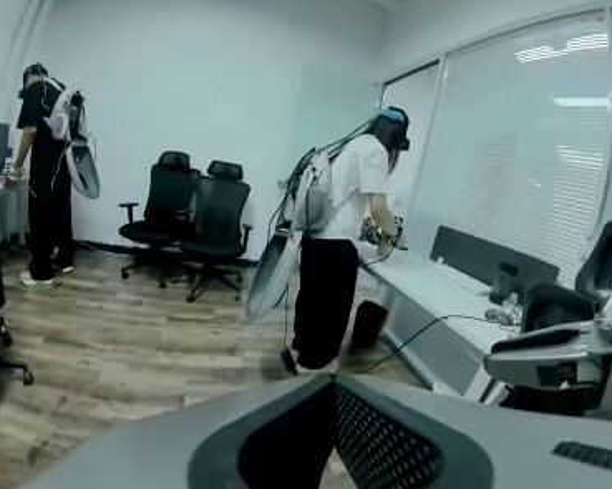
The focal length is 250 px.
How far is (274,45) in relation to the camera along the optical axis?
2265mm

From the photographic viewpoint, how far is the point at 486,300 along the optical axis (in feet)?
3.185

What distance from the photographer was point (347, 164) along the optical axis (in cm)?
111.8

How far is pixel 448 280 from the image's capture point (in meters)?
1.187

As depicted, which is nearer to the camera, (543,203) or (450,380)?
(543,203)

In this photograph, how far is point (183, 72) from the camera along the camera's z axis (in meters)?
2.138

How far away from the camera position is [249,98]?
2.368 m

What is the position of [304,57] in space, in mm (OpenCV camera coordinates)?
(-65, -2019, 2361)

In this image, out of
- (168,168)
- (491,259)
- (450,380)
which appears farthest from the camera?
(168,168)

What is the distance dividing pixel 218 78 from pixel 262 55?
518mm

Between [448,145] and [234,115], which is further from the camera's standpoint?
[234,115]

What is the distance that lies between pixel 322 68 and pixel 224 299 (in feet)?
8.394

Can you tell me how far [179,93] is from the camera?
7.194 feet

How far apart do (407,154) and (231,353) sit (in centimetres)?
205.6

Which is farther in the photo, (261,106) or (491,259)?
(261,106)

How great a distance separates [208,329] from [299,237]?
103.8 centimetres

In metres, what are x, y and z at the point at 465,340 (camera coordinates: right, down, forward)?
(0.481, 0.297, 0.643)

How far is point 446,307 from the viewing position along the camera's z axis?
83.2 cm

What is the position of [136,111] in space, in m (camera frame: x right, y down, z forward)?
(-1.695, -1.301, 2.126)

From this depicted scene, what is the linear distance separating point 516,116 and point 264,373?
2084 millimetres

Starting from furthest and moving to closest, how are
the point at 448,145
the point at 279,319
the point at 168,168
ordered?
the point at 168,168 → the point at 279,319 → the point at 448,145

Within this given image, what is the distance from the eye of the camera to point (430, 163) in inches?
66.70

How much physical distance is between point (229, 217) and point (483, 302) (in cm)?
218.6
